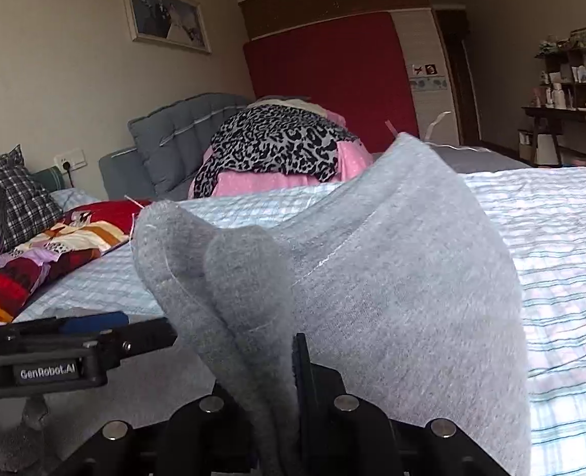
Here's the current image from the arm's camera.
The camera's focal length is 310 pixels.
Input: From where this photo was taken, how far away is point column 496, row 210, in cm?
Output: Roughly 50.3 cm.
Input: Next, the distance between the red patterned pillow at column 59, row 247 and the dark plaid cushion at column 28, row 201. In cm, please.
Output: Roughly 34.3 cm.
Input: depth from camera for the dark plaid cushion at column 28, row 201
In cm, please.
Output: Roughly 69.1 cm.
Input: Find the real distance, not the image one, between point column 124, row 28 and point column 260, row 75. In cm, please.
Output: Roughly 219.0 cm.
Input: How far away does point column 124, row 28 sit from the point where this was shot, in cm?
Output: Roughly 146.3 cm.
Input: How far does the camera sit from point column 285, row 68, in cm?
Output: Roughly 335.6 cm.
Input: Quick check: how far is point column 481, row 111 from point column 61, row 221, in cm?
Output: Roughly 567.0 cm.
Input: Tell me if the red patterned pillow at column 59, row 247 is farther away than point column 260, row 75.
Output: No.
